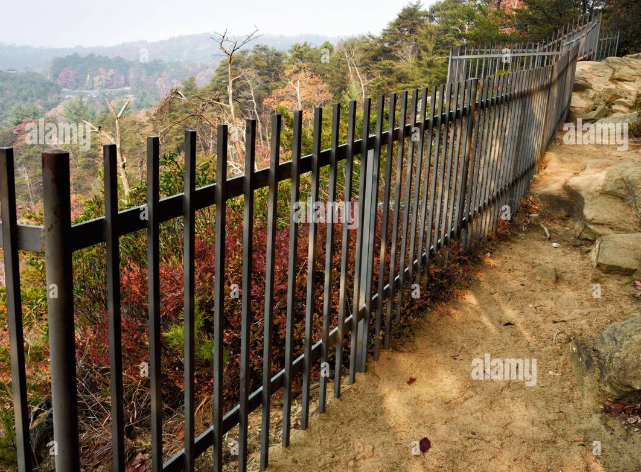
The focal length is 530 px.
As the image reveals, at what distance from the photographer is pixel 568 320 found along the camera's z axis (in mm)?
4744

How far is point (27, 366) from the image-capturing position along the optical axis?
538cm

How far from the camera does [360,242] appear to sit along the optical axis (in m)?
3.63

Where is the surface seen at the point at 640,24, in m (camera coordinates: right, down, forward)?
(12.73, -8.42, 21.22)

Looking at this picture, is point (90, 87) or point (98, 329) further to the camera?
point (90, 87)

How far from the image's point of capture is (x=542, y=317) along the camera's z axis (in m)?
4.82

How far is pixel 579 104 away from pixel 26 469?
48.4 ft

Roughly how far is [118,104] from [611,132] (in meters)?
36.6

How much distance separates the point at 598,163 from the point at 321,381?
6.95 m

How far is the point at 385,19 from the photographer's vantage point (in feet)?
172

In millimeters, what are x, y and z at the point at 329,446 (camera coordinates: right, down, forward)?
(53, 1262, 3191)

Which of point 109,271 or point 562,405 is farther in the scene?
point 562,405

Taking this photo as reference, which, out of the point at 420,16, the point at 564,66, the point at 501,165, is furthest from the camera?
the point at 420,16

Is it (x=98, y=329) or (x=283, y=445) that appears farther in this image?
(x=98, y=329)

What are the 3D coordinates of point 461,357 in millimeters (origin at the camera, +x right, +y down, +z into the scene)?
(1120, 966, 4222)

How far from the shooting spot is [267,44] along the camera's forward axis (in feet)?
187

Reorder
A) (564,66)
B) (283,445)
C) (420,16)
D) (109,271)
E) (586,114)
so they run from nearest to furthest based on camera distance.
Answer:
(109,271) → (283,445) → (564,66) → (586,114) → (420,16)

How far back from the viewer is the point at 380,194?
546 centimetres

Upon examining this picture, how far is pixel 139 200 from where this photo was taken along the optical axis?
596 centimetres

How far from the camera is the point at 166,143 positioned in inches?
1549

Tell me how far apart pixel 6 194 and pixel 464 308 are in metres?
4.13

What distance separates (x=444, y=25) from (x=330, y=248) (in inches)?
1744

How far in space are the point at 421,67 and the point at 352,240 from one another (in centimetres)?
3552
